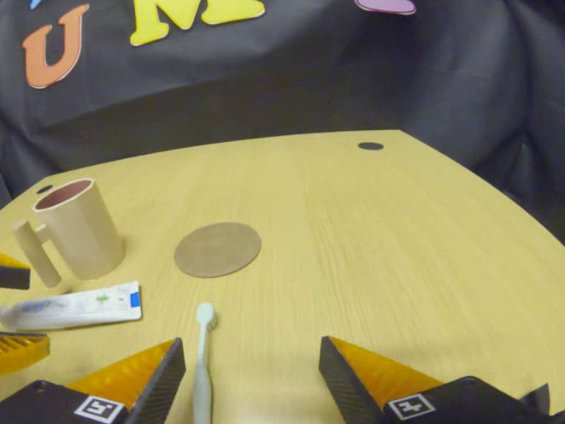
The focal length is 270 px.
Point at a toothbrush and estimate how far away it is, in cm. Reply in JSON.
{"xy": [204, 403], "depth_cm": 12.7}
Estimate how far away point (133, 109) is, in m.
0.597
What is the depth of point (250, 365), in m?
0.158
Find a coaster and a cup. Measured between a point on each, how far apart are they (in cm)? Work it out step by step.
Coaster: pixel (217, 249), depth ~ 27.4 cm
Cup: pixel (78, 226), depth ~ 22.3 cm
Offset across the image ~ 13.3 cm
Depth offset = 27.4 - 22.3 = 5.1 cm
Straight-line distance = sqrt(offset across the image**2 + depth offset**2) = sqrt(13.3**2 + 5.1**2) = 14.2 cm
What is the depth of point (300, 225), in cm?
29.3
